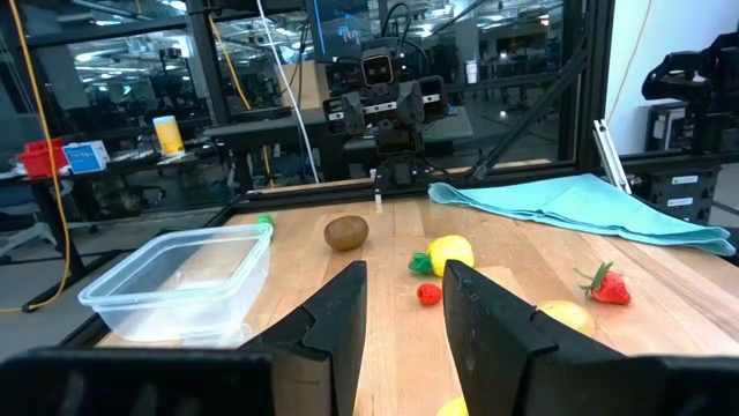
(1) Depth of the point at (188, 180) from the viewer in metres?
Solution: 3.55 meters, roughly.
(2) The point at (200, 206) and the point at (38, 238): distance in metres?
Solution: Around 1.39 meters, point to point.
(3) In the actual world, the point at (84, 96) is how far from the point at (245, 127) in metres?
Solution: It's about 3.37 meters.
